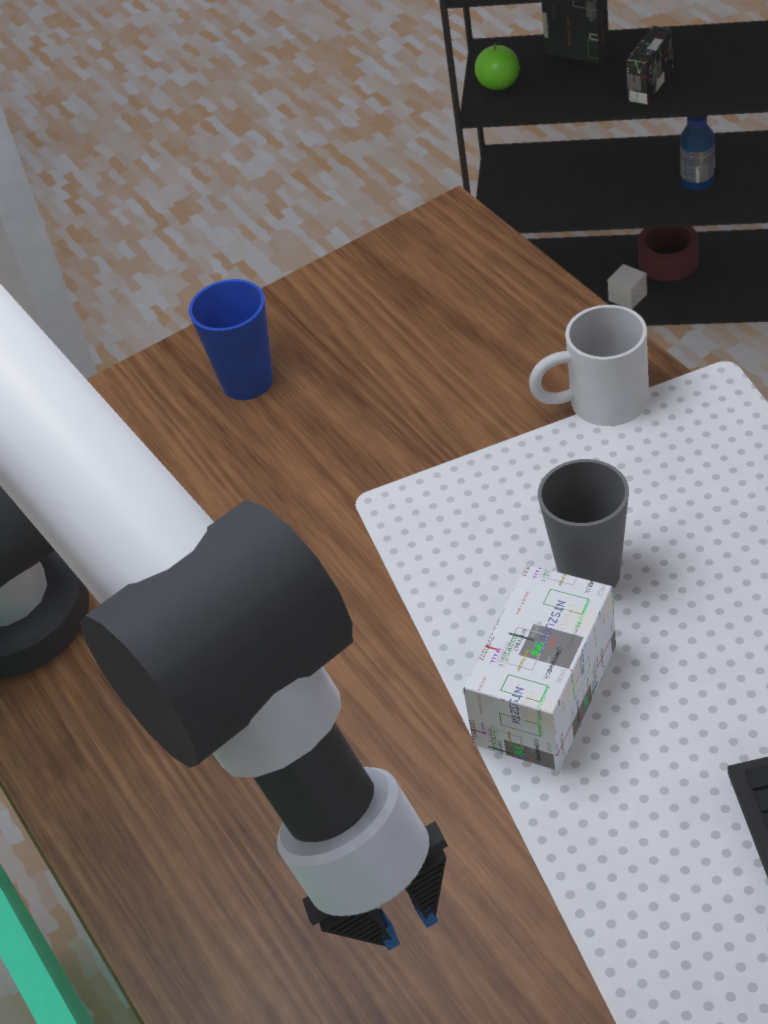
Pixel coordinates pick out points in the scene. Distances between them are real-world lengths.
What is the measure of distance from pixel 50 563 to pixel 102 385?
24.9 centimetres

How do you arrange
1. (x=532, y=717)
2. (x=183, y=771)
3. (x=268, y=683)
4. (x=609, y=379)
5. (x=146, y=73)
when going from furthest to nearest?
(x=146, y=73)
(x=609, y=379)
(x=183, y=771)
(x=532, y=717)
(x=268, y=683)

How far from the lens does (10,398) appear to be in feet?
3.02

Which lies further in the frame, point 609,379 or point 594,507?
point 609,379

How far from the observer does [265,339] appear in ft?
4.94

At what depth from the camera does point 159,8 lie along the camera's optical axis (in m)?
3.61

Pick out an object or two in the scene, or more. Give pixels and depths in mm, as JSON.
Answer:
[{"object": "box", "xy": [541, 666], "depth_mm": 1206}, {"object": "mug", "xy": [601, 379], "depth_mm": 1417}]

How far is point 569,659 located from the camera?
120.7 cm

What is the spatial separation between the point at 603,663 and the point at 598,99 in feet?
4.63

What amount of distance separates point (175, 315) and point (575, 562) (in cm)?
174.7

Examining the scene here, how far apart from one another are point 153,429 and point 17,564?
264 millimetres

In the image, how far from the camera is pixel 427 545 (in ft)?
4.57

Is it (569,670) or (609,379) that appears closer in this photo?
(569,670)

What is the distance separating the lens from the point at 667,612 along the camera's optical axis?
1314 millimetres

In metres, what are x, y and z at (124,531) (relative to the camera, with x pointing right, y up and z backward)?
(-0.136, -0.010, -0.887)

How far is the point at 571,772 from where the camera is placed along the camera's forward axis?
1229mm

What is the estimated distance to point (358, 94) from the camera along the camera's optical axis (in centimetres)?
329.6

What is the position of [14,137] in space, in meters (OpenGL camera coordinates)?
(-0.731, 0.741, -3.362)
